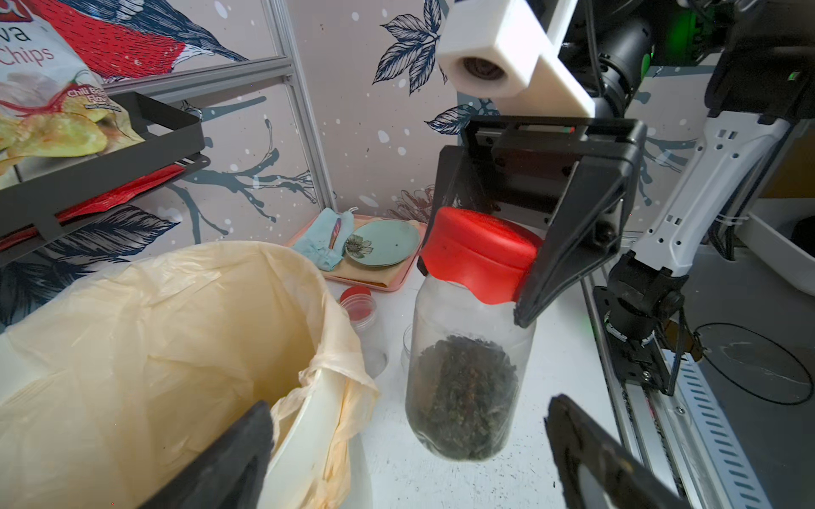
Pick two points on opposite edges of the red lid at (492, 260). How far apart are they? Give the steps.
Actual span ~ 5.2 cm
Endpoints: (431, 233), (527, 276)
Span in the image = sqrt((527 - 431)**2 + (276 - 233)**2) = 105 px
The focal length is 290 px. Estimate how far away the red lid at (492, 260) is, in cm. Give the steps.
Distance from the camera = focal length * actual span / span in the image = 290 * 5.2 / 105 = 14.4 cm
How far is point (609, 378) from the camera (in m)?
0.447
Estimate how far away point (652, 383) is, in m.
0.427
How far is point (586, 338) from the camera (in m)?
0.508
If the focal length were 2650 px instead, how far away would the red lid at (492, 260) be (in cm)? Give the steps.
Distance from the camera = focal length * actual span / span in the image = 2650 * 5.2 / 105 = 131.2 cm
